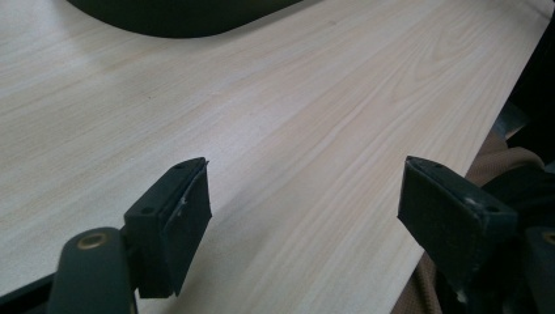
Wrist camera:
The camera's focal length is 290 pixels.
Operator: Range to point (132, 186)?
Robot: 5.1in
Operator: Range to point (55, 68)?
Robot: 5.7in
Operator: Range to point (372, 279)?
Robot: 5.6in
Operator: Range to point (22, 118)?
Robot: 5.1in
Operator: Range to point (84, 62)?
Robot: 5.9in
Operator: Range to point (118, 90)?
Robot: 5.9in
